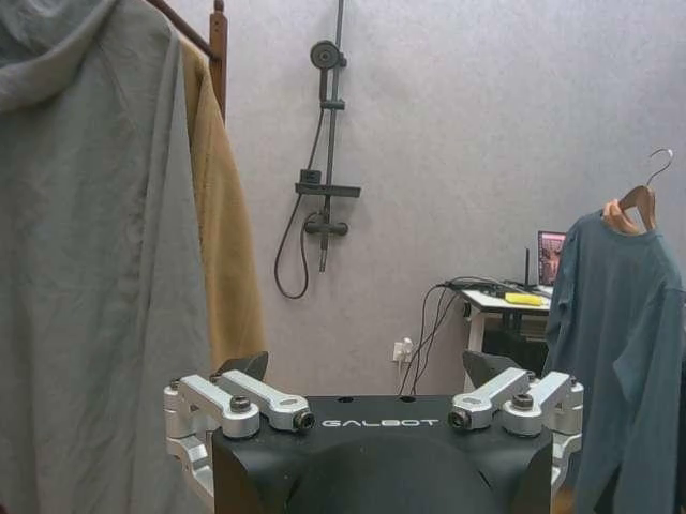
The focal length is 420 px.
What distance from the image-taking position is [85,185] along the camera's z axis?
1.527 ft

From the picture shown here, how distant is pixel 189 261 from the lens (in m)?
0.452

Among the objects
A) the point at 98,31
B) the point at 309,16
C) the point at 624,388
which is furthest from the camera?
the point at 309,16

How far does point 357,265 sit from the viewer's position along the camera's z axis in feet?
6.375

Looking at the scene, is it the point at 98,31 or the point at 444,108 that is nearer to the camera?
the point at 98,31

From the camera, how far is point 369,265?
76.50 inches

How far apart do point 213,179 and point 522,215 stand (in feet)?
5.551

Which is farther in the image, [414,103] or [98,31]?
[414,103]

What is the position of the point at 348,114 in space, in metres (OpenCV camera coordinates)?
(0.017, -0.659, 1.867)

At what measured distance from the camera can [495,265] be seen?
6.381ft

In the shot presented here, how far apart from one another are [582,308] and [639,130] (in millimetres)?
1277

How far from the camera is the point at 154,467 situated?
0.428 m

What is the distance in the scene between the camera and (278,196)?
1906 millimetres

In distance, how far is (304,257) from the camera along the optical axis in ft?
6.355

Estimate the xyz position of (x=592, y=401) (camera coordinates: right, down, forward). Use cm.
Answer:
(59.3, 33.2, 100.8)

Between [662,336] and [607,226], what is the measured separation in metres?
0.344

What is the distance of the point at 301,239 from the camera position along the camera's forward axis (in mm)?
1925

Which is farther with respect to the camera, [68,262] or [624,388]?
[624,388]

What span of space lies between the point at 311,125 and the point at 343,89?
212 millimetres

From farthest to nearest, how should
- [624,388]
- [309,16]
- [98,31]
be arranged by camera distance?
[309,16]
[624,388]
[98,31]

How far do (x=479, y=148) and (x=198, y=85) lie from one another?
1590 mm

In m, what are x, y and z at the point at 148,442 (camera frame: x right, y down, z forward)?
(-0.204, 0.187, 0.436)

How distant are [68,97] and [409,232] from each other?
1590 millimetres
